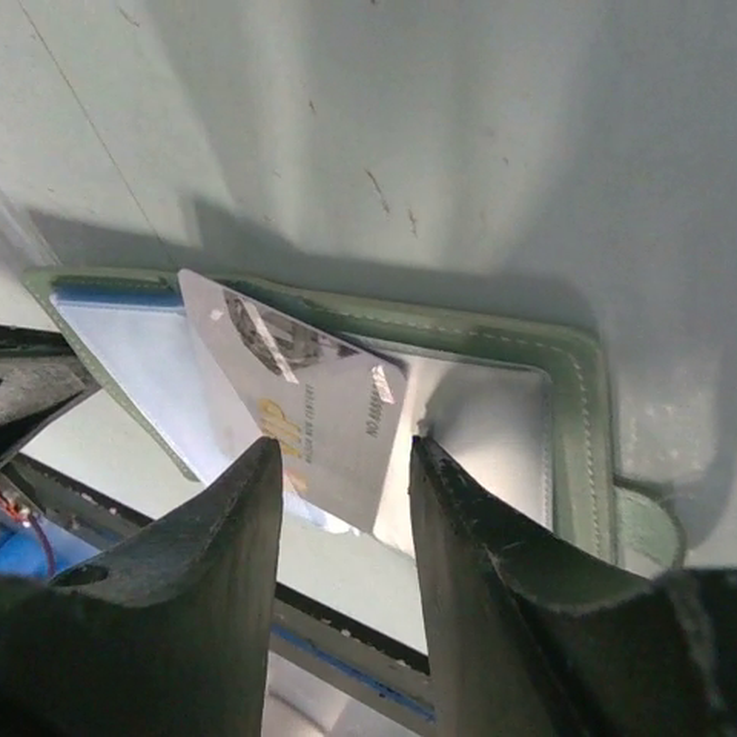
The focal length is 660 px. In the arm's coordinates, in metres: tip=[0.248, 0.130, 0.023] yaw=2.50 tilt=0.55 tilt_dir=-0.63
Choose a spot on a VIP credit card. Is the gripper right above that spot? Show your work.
VIP credit card: pixel (317, 392)
Spot straight below the gripper: (359, 428)
Offset right in the picture ≈ -0.010 m
Offset up in the picture ≈ 0.007 m
Picture right, in the arm's axes = (cos(yaw), sin(yaw)) = (cos(2.50), sin(2.50)) = (-0.801, 0.598)
Picture up, in the arm's axes = (-sin(yaw), cos(yaw)) = (-0.598, -0.801)
Move = offset right * picture right + offset up * picture up = -0.010 * (-0.801, 0.598) + 0.007 * (-0.598, -0.801) = (0.004, -0.012) m
Goal = tip + move = (0.248, 0.130) + (0.004, -0.012) = (0.252, 0.118) m
Distance to move = sqrt(0.004^2 + (-0.012)^2) = 0.013 m
Lined up (within 0.02 m)? 0.013 < 0.02, so yes
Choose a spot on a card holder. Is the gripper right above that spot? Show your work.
Card holder: pixel (507, 398)
Spot straight below the gripper: (359, 428)
Offset right in the picture ≈ 0.030 m
Offset up in the picture ≈ 0.027 m
Picture right, in the arm's axes = (cos(yaw), sin(yaw)) = (cos(2.50), sin(2.50)) = (-0.801, 0.598)
Picture up, in the arm's axes = (-sin(yaw), cos(yaw)) = (-0.598, -0.801)
Move = offset right * picture right + offset up * picture up = 0.030 * (-0.801, 0.598) + 0.027 * (-0.598, -0.801) = (-0.040, -0.004) m
Goal = tip + move = (0.248, 0.130) + (-0.040, -0.004) = (0.208, 0.126) m
Distance to move = sqrt((-0.040)^2 + (-0.004)^2) = 0.040 m
Lined up (within 0.02 m)? 0.040 >= 0.02, so no
